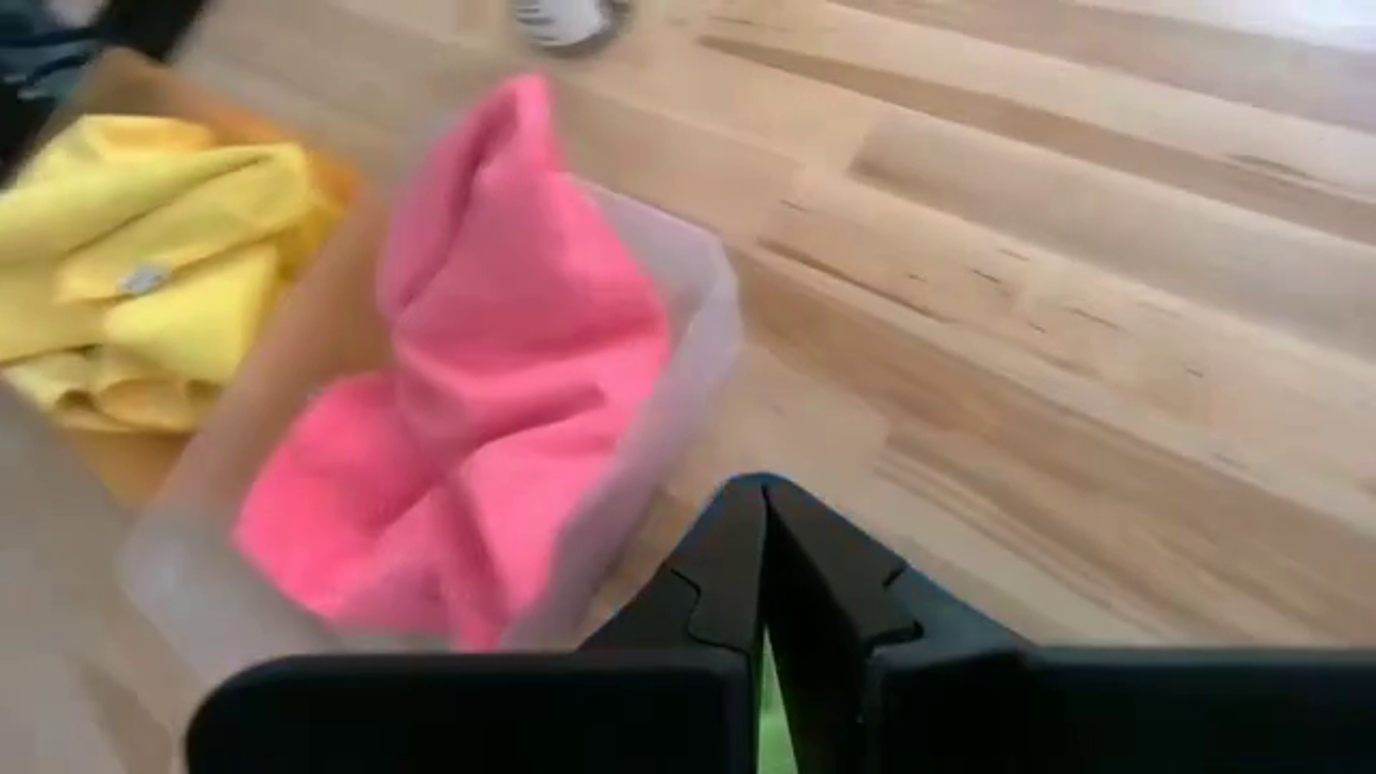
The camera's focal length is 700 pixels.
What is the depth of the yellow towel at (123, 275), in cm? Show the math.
Physical size ≈ 16.1 cm
Opposite edges: (39, 402), (214, 141)
Apparent size = √((214 − 39)² + (402 − 141)²) = 314 px
Distance from the camera = focal length × physical size / apparent size = 700 × 16.1 / 314 = 35.9 cm
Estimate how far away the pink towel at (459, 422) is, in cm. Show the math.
Physical size ≈ 21.1 cm
Opposite edges: (357, 624), (579, 190)
Apparent size = √((579 − 357)² + (624 − 190)²) = 487 px
Distance from the camera = focal length × physical size / apparent size = 700 × 21.1 / 487 = 30.3 cm
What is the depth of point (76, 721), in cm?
38.4
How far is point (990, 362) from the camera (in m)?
0.289
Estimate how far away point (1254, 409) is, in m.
0.258
